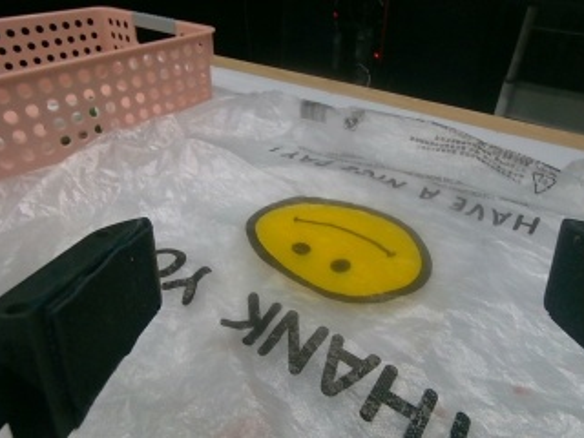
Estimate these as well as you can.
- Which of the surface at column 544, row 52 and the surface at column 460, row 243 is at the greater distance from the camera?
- The surface at column 544, row 52
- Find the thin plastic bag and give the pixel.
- column 234, row 199
